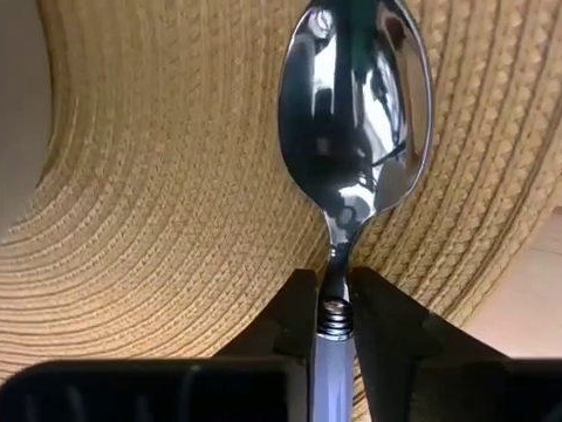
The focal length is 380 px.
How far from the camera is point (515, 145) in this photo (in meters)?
0.085

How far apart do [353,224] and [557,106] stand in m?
0.053

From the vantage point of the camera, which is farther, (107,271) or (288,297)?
(107,271)

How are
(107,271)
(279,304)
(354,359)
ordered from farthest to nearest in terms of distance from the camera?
(107,271), (354,359), (279,304)

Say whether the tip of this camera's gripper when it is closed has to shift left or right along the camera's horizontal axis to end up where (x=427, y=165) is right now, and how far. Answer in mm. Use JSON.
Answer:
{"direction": "right", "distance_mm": 19}

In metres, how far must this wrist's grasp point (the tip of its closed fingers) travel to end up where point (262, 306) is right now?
0.026

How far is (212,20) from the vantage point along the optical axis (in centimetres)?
9.3

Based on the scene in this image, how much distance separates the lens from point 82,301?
0.141m

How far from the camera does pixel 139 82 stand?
0.103m

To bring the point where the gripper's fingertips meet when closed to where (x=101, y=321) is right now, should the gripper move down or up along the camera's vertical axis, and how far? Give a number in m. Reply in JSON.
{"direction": "down", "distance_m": 0.021}

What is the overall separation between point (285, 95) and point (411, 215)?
4.4 centimetres

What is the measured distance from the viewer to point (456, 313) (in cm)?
10.3

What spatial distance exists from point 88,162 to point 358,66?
0.084 metres

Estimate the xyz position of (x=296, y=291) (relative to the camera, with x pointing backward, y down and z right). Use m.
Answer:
(-0.086, 0.018, 0.004)

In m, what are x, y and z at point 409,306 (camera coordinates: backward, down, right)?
(-0.076, 0.020, 0.026)

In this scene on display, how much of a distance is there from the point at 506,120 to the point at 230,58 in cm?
6.7

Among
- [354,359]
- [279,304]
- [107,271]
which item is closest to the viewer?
[279,304]

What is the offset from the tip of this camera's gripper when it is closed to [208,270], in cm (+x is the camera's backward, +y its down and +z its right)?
(-1.1, -0.1, -3.9)

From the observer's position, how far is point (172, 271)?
12.4cm

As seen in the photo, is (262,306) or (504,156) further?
(262,306)

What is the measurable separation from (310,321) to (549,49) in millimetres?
76

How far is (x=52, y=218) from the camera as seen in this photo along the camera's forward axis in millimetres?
132

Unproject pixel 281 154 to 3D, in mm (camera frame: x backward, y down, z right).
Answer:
(-100, -15, 0)

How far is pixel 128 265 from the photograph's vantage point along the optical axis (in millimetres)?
129

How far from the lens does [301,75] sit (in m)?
0.089

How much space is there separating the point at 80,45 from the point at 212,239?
6.4 centimetres

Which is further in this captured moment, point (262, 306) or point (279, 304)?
point (262, 306)
